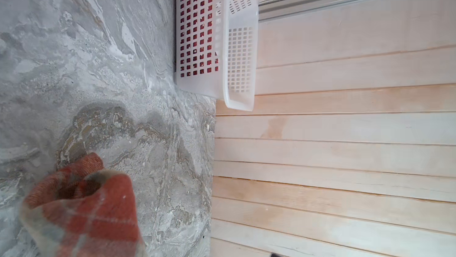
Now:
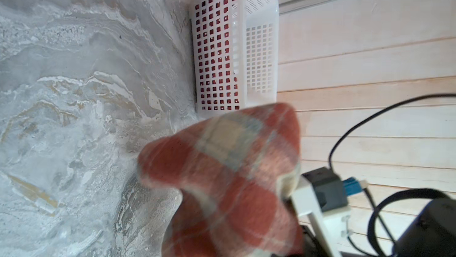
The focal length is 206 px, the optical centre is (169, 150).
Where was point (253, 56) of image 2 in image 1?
[233, 56]
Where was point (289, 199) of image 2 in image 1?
moved
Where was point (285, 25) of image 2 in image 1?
[263, 32]
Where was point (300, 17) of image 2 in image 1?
[277, 26]
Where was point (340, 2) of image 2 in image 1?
[312, 14]
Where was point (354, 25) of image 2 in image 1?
[324, 35]
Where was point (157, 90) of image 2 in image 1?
[133, 29]
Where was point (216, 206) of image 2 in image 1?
moved
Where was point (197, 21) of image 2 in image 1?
out of view
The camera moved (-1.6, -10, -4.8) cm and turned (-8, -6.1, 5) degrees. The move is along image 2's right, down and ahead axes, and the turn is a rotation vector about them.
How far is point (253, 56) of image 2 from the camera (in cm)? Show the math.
Same point in image 1: (233, 56)
Lens distortion: small, but non-square pixels can throw off triangulation
Depth by eye ≈ 55.9 cm
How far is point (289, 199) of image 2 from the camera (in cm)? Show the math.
Same point in image 1: it moved, so can't triangulate
Depth by eye ≈ 19.6 cm
